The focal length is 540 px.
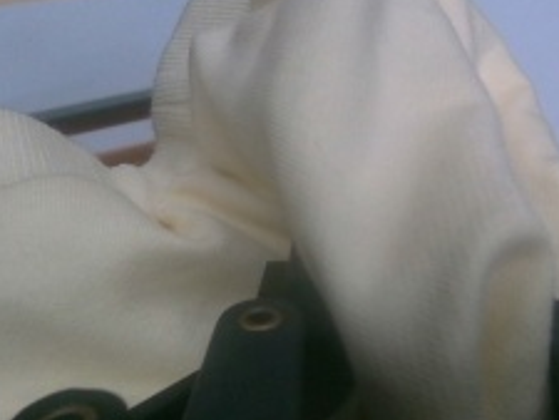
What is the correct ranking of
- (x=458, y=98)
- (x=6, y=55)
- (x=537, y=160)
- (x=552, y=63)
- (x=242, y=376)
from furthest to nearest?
(x=552, y=63) → (x=6, y=55) → (x=537, y=160) → (x=458, y=98) → (x=242, y=376)

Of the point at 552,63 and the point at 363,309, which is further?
the point at 552,63

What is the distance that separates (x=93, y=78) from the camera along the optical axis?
310mm

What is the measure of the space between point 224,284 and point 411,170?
0.049m

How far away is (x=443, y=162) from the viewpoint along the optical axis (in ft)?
0.261

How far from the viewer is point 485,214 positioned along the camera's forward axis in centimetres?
7.3

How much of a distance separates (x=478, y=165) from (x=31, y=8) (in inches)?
12.45

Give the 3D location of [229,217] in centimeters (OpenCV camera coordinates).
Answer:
(-1.0, 0.2, 11.8)

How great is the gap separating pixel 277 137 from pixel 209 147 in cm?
3.7

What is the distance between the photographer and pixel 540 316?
69mm

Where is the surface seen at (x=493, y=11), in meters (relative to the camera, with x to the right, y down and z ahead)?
(0.150, -0.140, 0.362)

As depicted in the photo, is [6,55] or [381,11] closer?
[381,11]

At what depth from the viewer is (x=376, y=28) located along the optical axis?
0.091 metres

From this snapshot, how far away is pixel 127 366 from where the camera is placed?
0.331 feet

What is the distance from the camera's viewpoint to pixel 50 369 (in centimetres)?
9.9

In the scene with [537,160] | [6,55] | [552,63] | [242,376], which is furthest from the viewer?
[552,63]

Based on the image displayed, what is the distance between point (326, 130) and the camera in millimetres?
85

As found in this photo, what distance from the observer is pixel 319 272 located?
0.082m

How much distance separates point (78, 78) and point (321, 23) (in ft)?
0.819

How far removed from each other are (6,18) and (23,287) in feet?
0.898

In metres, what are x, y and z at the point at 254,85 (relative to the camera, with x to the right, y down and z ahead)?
(-0.004, -0.022, 0.097)

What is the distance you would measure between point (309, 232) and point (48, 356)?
5.2cm

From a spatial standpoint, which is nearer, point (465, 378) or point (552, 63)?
point (465, 378)
